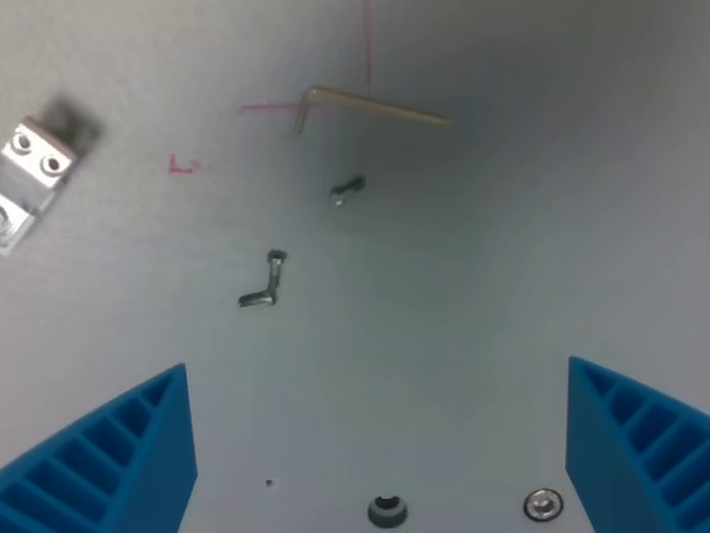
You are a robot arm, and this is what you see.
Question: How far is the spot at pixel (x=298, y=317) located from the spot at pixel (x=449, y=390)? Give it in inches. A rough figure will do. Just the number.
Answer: 3

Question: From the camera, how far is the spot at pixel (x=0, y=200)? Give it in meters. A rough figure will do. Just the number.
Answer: 0.35

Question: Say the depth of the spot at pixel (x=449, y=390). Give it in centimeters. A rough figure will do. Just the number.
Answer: 40

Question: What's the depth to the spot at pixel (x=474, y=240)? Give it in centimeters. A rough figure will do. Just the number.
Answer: 38

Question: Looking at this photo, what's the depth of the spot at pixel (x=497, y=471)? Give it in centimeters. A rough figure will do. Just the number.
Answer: 41

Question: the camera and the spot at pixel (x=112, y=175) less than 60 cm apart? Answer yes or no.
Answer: Yes

